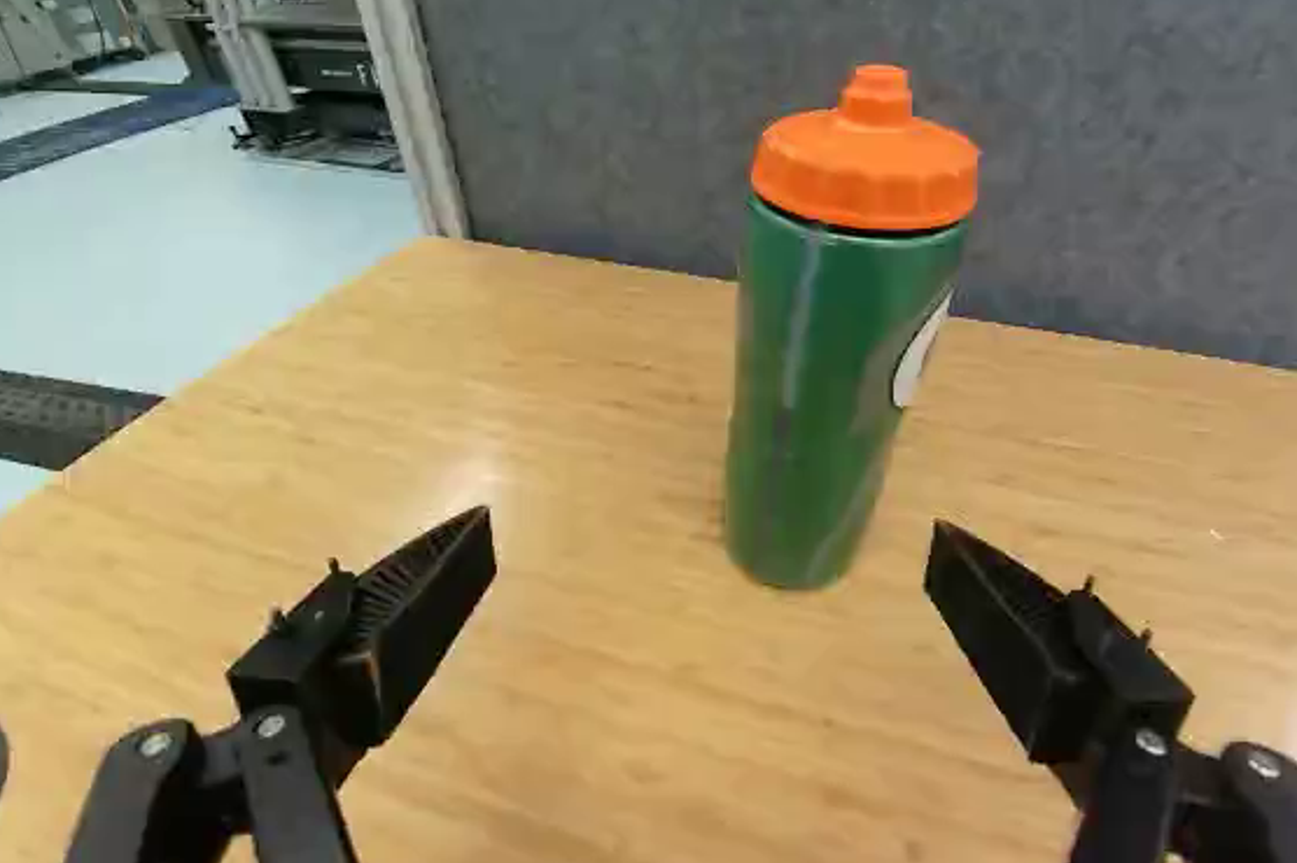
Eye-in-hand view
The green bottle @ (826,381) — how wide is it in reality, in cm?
6.6 cm

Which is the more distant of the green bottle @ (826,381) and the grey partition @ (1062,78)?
the grey partition

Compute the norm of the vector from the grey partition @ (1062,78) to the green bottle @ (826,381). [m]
~0.351 m

